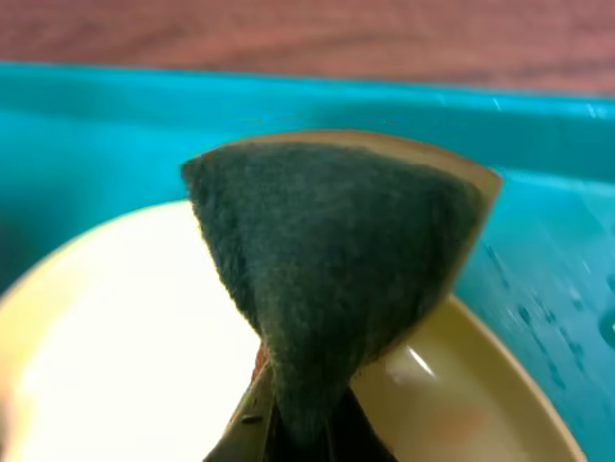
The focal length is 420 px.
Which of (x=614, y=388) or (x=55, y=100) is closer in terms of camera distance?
(x=614, y=388)

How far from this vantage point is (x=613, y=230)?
4.08 inches

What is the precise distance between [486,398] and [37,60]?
0.746 ft

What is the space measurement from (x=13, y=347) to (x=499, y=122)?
0.161 m

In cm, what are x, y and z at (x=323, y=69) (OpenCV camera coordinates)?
(0.6, -5.6, 14.4)

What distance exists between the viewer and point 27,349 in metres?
0.132

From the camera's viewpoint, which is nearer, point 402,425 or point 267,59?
point 402,425

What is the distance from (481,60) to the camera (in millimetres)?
128

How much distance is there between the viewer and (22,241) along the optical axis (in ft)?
0.521

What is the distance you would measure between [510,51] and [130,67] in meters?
0.144

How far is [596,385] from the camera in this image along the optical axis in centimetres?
9.6

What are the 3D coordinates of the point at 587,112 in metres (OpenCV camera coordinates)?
(0.070, -0.029, 0.104)

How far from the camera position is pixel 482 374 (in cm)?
10.5

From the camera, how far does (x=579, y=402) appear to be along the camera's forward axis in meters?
0.096

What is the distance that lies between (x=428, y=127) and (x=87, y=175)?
0.414ft

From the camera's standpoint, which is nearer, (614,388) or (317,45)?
(614,388)

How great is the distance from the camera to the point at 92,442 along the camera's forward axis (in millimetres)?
127

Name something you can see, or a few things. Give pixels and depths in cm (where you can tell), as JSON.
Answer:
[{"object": "plate", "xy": [86, 359], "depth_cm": 13.4}, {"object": "dark green sponge", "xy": [341, 257]}]
